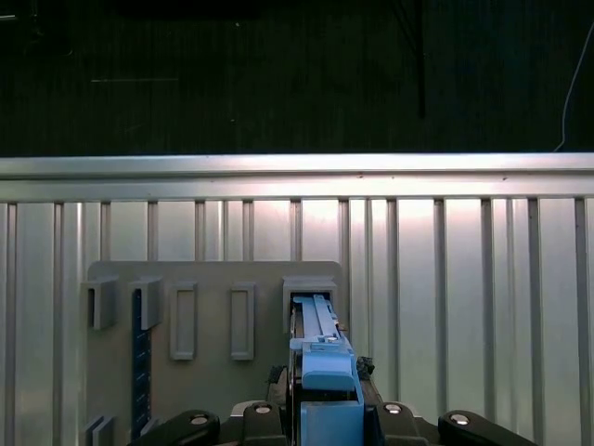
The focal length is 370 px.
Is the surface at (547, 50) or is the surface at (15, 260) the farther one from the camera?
the surface at (547, 50)
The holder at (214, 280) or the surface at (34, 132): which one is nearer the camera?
the holder at (214, 280)
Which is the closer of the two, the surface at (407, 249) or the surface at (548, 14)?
the surface at (407, 249)
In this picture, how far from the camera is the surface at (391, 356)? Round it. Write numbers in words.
thirty centimetres
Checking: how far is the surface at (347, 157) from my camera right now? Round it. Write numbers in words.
thirty centimetres
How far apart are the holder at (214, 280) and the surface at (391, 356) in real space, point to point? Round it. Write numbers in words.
sixteen centimetres
